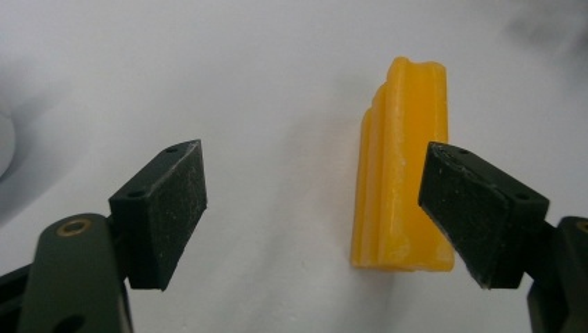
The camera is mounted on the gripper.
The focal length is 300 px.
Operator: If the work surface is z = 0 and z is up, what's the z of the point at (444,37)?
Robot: about 0.0 inches
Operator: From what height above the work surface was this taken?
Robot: about 7.7 inches
